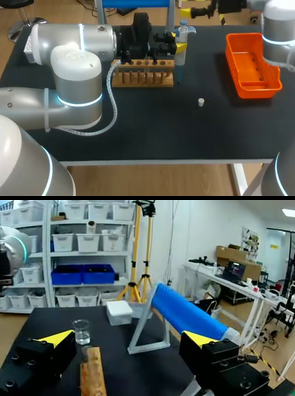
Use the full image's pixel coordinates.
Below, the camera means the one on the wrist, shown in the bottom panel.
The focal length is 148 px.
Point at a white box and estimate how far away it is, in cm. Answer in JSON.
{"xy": [120, 312], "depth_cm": 66.0}
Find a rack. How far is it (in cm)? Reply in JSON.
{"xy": [94, 392], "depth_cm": 24.8}
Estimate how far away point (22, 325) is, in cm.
162.9
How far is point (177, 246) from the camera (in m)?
2.69
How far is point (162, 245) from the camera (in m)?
2.59
